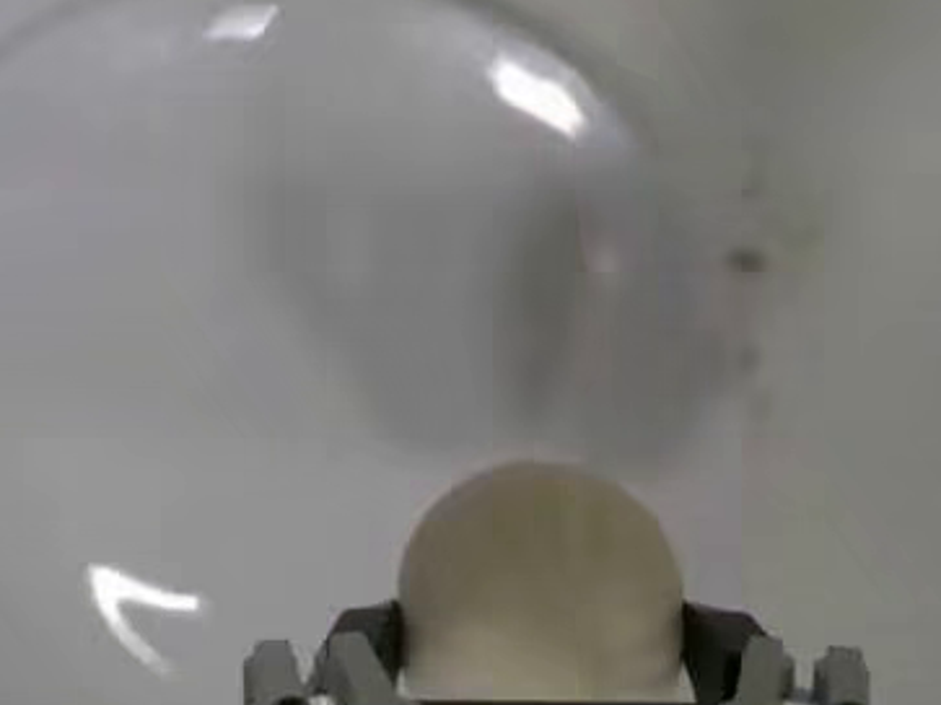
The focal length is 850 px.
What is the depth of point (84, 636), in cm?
29.5
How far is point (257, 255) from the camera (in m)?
0.297
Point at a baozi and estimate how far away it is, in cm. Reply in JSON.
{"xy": [537, 581], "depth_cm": 20.9}
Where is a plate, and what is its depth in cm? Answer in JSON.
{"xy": [53, 405], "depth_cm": 28.9}
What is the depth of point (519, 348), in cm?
31.3
